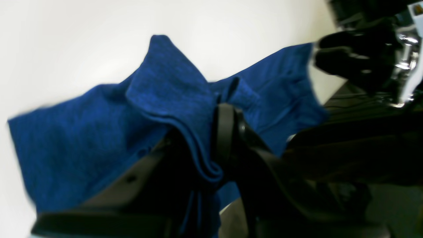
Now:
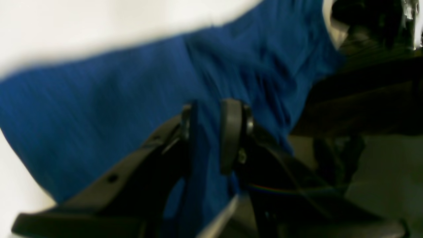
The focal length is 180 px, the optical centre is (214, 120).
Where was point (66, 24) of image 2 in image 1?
[94, 73]
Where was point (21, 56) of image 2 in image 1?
[58, 95]
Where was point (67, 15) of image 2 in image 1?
[95, 67]
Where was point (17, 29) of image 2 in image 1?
[59, 76]
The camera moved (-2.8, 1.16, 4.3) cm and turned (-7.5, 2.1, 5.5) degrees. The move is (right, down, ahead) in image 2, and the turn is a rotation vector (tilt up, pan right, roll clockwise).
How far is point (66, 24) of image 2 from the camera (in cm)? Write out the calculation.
Same point in image 1: (94, 73)
Lens distortion: small
Corrected for the turn = (94, 73) rotated by (7.5, -2.1, -5.5) degrees = (74, 58)
Disparity in y = 58 - 24 = 34 px
Pixels from centre = 58 - 120 = -62 px
Depth = (focal length * move down - pixels from centre * move ahead) / disparity = (180 * 1.16 - (-62) * 4.3) / 34 = (208.8 - (-266.6)) / 34 = 475.4 / 34 = 14.0 cm
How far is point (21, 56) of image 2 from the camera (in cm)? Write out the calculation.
Same point in image 1: (58, 95)
Lens distortion: too large to triangulate
Depth by eye: about 11.8 cm
